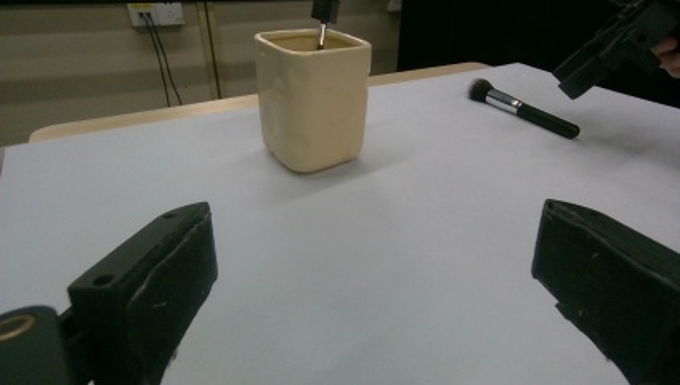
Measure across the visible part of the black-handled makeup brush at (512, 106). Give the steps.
Real size ≈ 15.0 cm
Endpoints: (472, 86), (574, 137)
Apparent size = √((574 - 472)² + (137 - 86)²) = 114 px
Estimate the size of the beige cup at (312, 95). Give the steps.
Real size ≈ 13.5 cm
Endpoints: (312, 29), (312, 170)
Apparent size = 170 - 29 = 141 px
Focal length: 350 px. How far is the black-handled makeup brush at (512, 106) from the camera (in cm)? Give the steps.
Distance = focal length · real size / apparent size = 350 · 15.0 / 114 = 46.1 cm
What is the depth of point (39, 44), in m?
1.068
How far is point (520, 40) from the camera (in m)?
1.189
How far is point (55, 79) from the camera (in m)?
1.128
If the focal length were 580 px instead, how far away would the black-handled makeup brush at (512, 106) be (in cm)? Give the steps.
Distance = focal length · real size / apparent size = 580 · 15.0 / 114 = 76.3 cm
